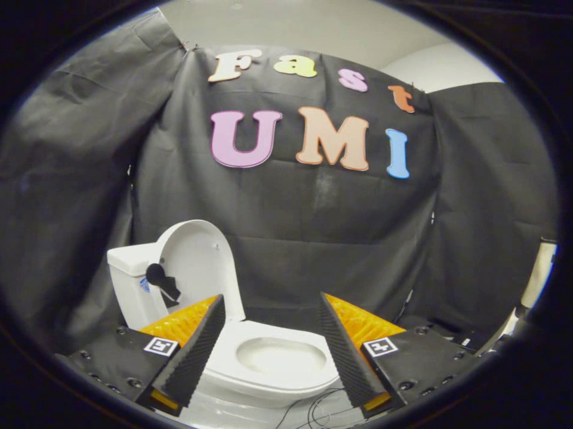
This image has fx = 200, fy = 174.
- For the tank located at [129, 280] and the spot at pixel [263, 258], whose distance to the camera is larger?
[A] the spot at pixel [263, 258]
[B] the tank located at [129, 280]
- A
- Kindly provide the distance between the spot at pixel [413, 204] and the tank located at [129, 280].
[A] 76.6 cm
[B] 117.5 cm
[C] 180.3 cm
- B
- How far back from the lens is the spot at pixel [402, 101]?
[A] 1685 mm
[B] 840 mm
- B
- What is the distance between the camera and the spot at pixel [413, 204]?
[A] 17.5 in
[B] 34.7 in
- B
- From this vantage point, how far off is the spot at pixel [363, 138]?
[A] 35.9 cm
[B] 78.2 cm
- B
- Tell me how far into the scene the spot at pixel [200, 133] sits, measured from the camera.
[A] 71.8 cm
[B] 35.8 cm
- A
